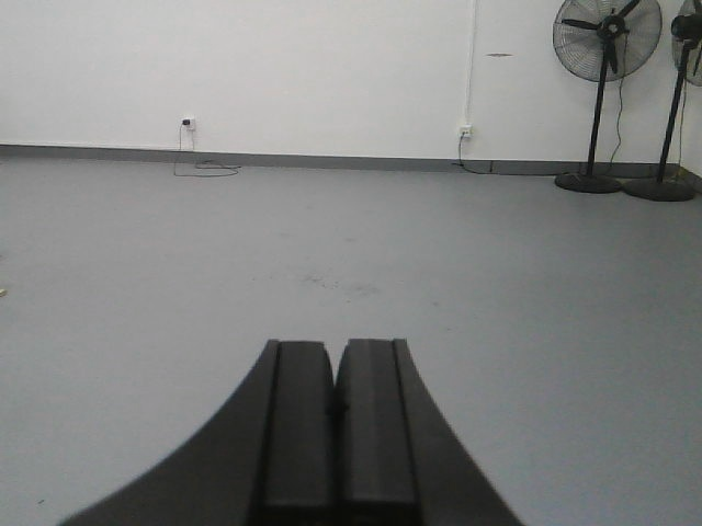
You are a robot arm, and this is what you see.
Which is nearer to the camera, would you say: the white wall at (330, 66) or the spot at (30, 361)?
The spot at (30, 361).
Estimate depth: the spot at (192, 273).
7.5 feet.
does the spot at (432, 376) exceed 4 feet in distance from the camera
Yes.
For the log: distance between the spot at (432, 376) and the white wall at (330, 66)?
8.5 feet.
